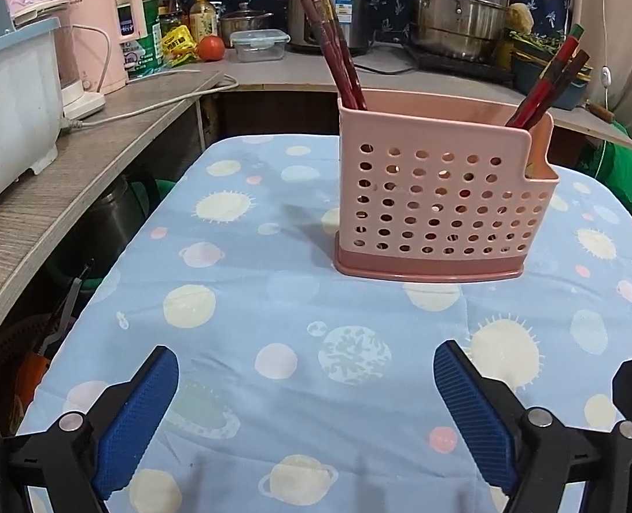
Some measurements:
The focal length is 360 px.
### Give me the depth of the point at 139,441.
7.5 centimeters

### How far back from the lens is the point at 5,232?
24.7 centimeters

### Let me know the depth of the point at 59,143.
39.7 centimeters

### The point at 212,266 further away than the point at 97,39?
No

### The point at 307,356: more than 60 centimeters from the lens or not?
No

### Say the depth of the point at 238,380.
23.4 centimeters

